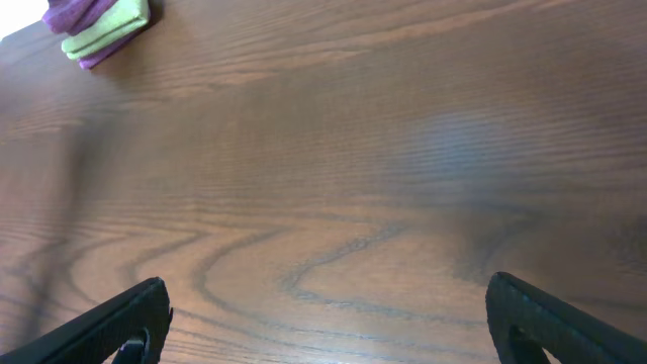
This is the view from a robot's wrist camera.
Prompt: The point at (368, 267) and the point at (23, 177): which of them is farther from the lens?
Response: Between the point at (368, 267) and the point at (23, 177), the one lying at greater depth is the point at (23, 177).

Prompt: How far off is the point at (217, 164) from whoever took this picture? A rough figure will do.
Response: The image puts the point at (217, 164) at a depth of 35 cm.

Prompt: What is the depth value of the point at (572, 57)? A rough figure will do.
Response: From the viewpoint of this photo, the point at (572, 57) is 24 cm away.

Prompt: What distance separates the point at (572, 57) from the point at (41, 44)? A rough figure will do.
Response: distance from the point at (572, 57) to the point at (41, 44) is roughly 92 cm

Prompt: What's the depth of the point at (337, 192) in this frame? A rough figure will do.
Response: Seen from the camera, the point at (337, 192) lies at a depth of 28 cm.

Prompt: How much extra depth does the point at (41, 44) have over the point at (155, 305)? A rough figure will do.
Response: The additional distance from the camera to the point at (41, 44), beyond the point at (155, 305), is 60 cm.

